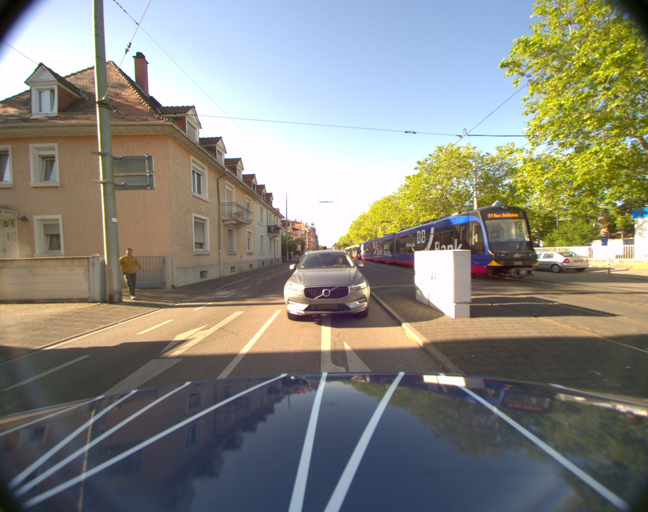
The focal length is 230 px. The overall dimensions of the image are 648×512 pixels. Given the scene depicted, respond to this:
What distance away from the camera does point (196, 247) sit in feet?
44.0

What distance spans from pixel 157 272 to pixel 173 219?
8.56 feet

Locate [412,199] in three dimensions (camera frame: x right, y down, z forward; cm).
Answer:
(1104, -738, 2869)

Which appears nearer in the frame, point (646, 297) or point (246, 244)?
point (646, 297)

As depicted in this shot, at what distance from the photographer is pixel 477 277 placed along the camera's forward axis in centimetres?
1224

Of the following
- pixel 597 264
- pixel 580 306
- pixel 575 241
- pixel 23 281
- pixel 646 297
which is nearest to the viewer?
pixel 580 306

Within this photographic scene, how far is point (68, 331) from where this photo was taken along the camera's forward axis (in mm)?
5270

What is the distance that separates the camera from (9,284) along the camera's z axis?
7.21 metres

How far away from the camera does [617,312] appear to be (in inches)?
204

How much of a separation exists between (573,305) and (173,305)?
1208cm

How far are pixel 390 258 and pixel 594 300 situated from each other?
1776 cm

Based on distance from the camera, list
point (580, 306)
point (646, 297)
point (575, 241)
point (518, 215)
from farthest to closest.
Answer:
point (575, 241)
point (518, 215)
point (646, 297)
point (580, 306)

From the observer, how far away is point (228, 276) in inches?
650

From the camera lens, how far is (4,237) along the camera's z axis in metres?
11.0

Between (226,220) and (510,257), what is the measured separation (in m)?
15.9

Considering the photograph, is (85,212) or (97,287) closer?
(97,287)

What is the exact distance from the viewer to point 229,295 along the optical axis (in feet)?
32.7

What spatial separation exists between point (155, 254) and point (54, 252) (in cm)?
503

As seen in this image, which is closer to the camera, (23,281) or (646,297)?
(646,297)

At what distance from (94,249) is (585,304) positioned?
18.3 meters

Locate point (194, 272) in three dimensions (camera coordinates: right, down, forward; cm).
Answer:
(-711, 76, 1237)

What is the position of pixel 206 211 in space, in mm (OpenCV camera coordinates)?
(-7159, -2818, 13765)

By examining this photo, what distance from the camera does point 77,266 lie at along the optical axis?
23.4 ft
